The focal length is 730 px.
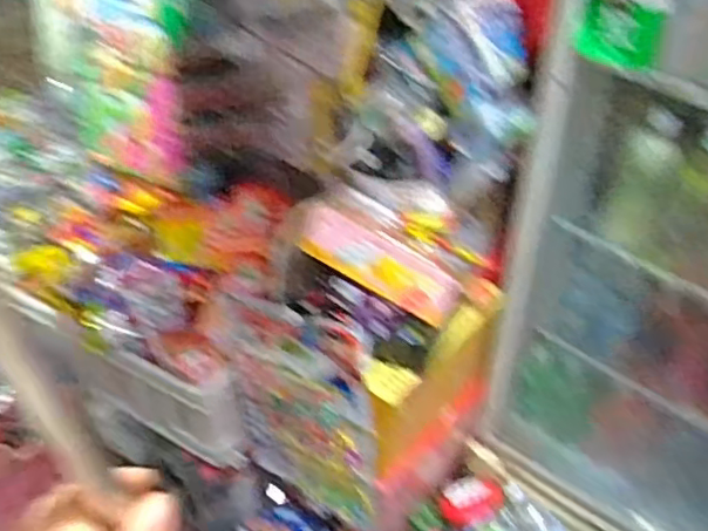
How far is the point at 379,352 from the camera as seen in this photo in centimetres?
108.9

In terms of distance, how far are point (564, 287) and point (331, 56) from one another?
1.697 feet

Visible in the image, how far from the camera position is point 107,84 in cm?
143.1

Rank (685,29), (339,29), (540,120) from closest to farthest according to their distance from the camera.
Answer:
1. (685,29)
2. (540,120)
3. (339,29)

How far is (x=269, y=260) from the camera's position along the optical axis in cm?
111.3

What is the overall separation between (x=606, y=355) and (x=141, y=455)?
0.931 meters

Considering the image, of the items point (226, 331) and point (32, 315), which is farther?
point (32, 315)

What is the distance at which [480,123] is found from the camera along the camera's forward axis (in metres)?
1.067

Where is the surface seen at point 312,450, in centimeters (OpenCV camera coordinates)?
(-6.8, 30.8, 121.5)

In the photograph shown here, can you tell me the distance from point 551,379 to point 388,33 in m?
0.654

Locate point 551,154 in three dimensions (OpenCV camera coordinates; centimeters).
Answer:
(27.8, -15.7, 101.3)

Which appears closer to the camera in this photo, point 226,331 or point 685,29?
point 685,29

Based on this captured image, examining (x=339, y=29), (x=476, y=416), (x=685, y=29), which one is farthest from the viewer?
(x=476, y=416)

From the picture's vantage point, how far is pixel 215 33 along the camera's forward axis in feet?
4.127

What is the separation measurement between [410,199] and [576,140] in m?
0.253

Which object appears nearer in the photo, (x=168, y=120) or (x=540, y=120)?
(x=540, y=120)

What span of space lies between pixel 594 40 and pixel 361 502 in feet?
2.648

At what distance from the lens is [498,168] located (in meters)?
1.071

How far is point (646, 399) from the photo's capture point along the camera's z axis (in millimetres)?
1219

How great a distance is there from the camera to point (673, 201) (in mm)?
955

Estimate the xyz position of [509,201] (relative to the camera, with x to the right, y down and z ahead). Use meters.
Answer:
(0.238, -0.099, 1.101)

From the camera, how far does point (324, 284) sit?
3.554 ft

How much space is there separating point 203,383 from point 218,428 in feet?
0.348
